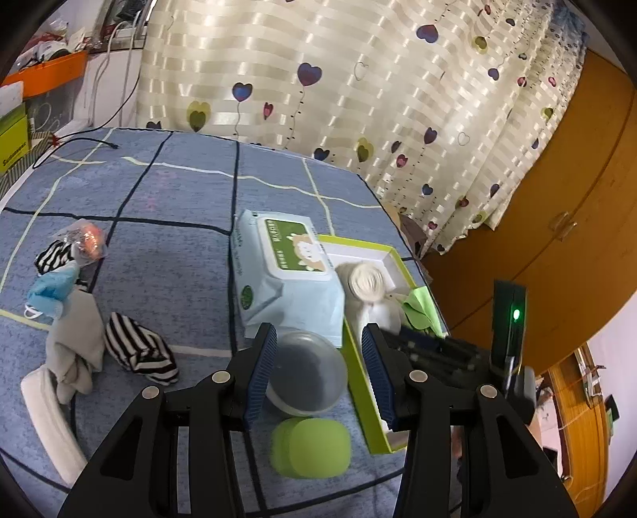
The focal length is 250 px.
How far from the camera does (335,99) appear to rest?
0.514 metres

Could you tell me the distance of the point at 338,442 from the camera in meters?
0.143

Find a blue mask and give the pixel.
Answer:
(52, 291)

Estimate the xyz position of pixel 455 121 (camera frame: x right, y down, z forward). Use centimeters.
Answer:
(48.1, -50.3, 63.2)

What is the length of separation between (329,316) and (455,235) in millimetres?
920

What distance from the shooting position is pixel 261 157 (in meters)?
0.483

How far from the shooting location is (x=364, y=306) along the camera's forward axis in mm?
259

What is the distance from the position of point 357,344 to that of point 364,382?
1.72 inches

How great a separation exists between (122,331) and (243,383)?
0.531ft

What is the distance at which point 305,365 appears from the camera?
7.14 inches

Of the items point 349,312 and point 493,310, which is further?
point 349,312

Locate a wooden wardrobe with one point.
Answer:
[557, 199]

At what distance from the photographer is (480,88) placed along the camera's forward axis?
499 mm

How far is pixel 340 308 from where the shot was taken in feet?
0.779

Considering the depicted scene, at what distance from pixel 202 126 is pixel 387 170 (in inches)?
22.97

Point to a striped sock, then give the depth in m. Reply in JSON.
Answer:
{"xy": [139, 351], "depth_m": 0.148}

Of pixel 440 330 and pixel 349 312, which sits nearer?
pixel 349 312

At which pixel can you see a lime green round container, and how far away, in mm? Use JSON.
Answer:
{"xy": [311, 446], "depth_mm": 134}

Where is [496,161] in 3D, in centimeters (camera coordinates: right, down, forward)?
(68.3, -40.0, 67.6)

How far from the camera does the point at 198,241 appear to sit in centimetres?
27.4

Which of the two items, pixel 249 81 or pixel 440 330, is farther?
pixel 249 81

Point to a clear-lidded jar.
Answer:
[307, 371]

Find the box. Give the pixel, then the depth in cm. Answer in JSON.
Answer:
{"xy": [358, 243], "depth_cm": 36.8}
